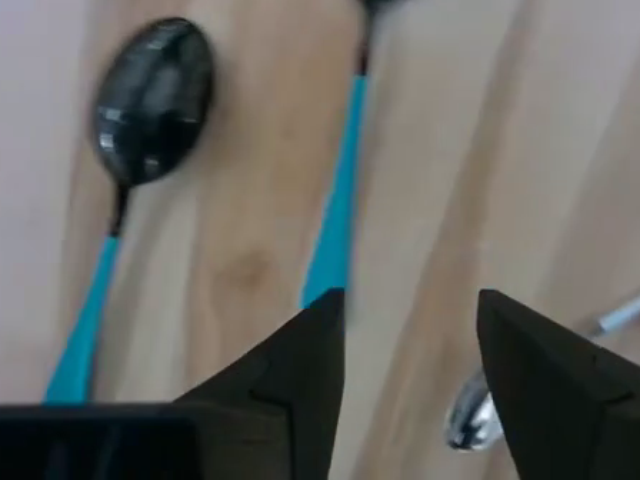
To push the spoon at 156,92 off the farther of the photo's left and right edges, which side of it do I poke, left or right? left
If the picture were mirrored top-to-bottom, would the teal handle at 70,382 then sit nearer the bottom edge than the spoon at 156,92? no
Turning the image 90 degrees clockwise, in which half would the teal handle at 70,382 land, top or bottom? top
If the image were rotated a full 360 degrees, which side would the spoon at 156,92 be on, right or left? left
